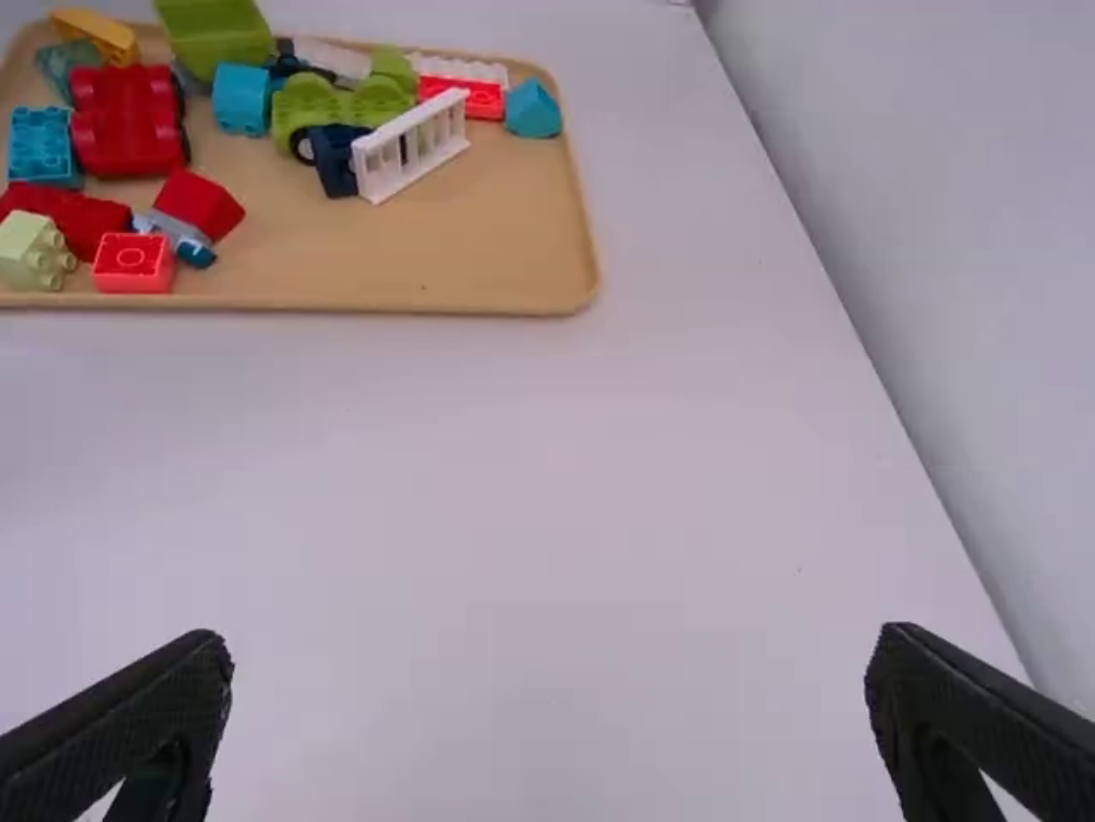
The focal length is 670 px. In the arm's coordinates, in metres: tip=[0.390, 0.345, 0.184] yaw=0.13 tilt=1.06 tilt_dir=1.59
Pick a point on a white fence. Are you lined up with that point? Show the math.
White fence: at (411, 148)
Spot straight below the gripper: (453, 800)
Offset right in the image: about -0.058 m
Offset up in the image: about 0.374 m
Image right, in the arm's axes = (cos(yaw), sin(yaw)) = (cos(0.13), sin(0.13)) = (0.992, 0.130)
Image up, in the arm's axes = (-sin(yaw), cos(yaw)) = (-0.130, 0.992)
Move = offset right * image right + offset up * image up = -0.058 * (0.992, 0.130) + 0.374 * (-0.130, 0.992) = (-0.106, 0.363) m
Goal = tip + move = (0.390, 0.345) + (-0.106, 0.363) = (0.284, 0.708) m
Distance to move = sqrt((-0.106)^2 + 0.363^2) = 0.378 m
Lined up (within 0.02 m)? 0.378 >= 0.02, so no
